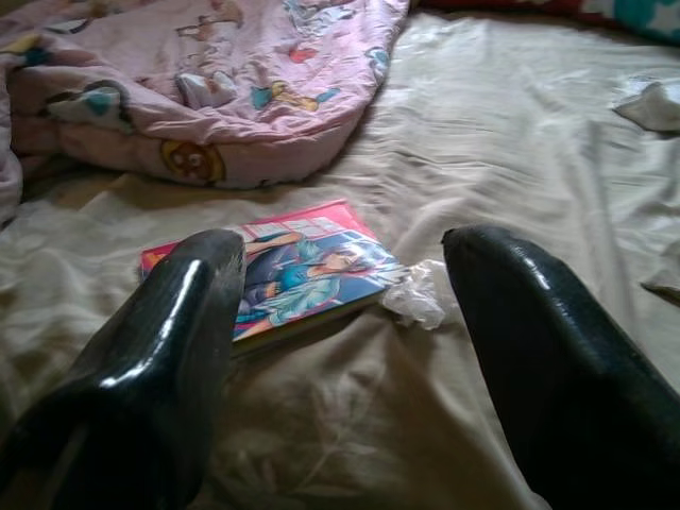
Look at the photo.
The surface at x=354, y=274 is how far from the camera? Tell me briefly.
It's 367 mm away.

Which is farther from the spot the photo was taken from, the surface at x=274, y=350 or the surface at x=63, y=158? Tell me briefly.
The surface at x=63, y=158 is deeper.

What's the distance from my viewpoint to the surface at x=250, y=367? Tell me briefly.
Approximately 318 mm.

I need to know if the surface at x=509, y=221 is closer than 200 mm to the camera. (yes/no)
No.

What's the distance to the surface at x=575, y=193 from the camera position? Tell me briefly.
Approximately 468 mm.

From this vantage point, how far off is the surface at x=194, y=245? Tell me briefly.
The depth is 81 mm.

